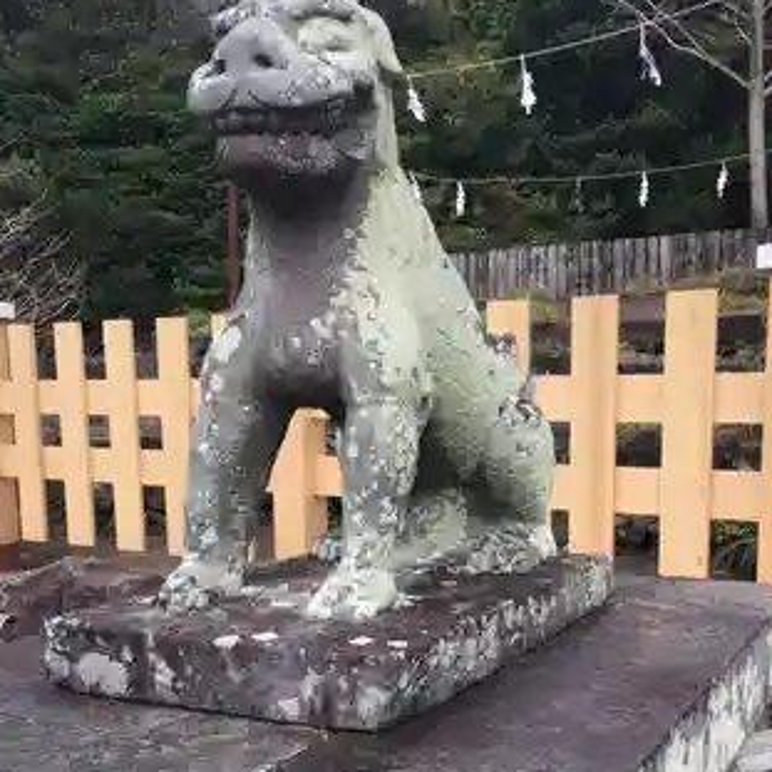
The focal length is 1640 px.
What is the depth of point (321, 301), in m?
2.151
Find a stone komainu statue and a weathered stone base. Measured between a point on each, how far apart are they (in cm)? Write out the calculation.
Stone komainu statue: at (351, 326), depth ≈ 214.1 cm
Weathered stone base: at (323, 656), depth ≈ 199.1 cm
Gap across the image ≈ 42.0 cm
Depth gap = 214.1 − 199.1 = 15.0 cm
Total distance = √(gap across the image² + depth gap²) = √(42.0² + 15.0²) = 44.6 cm
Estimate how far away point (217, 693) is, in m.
2.045
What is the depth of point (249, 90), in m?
2.013
